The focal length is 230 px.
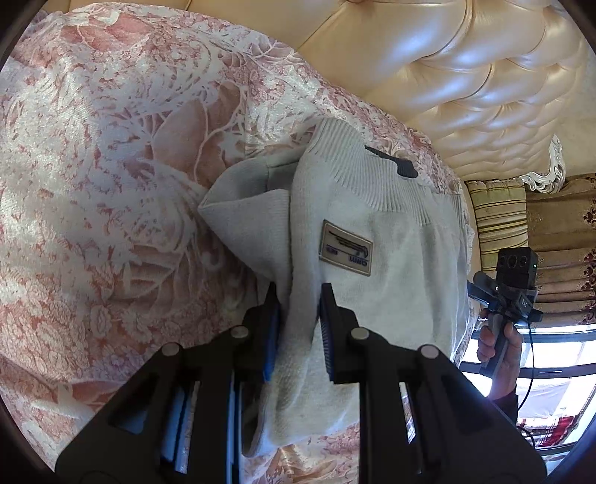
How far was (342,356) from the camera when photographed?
0.229 ft

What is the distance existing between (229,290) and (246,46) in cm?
20.0

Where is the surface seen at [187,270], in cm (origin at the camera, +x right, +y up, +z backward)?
(-5.2, -1.7, -9.6)

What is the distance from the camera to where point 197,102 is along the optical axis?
0.11 m

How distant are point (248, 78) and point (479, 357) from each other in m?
0.46

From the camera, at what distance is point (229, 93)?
12.8 cm

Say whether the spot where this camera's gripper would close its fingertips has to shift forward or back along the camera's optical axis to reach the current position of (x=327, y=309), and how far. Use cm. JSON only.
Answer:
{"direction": "back", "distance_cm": 3.6}

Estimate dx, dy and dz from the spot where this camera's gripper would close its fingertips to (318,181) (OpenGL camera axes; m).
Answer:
(0.011, 0.067, -0.007)

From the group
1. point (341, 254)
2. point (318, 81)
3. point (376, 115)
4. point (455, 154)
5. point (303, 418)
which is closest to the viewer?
point (303, 418)

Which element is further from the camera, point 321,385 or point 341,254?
point 341,254

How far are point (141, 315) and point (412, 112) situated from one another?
464 millimetres

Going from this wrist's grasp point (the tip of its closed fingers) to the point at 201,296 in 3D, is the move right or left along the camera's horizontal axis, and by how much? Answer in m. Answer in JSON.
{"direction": "left", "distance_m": 0.047}

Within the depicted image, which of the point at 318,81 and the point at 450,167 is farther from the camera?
the point at 450,167

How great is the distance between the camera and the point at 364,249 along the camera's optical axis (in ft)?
0.49

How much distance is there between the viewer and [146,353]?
0.247ft

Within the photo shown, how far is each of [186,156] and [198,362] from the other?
9.6 centimetres

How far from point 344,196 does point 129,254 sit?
133 mm

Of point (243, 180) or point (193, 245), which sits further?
point (243, 180)

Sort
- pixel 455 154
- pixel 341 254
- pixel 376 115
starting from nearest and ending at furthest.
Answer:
pixel 341 254 → pixel 376 115 → pixel 455 154

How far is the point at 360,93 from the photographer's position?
0.954 ft

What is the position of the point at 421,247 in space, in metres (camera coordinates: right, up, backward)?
(0.105, -0.012, -0.182)

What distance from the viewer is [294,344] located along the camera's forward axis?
3.92 inches

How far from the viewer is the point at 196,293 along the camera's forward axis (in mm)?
97

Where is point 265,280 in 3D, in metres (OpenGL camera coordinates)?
(-0.018, -0.023, -0.112)

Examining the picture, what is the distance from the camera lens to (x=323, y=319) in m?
0.10

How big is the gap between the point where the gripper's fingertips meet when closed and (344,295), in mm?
26

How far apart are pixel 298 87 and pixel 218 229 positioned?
6.09 inches
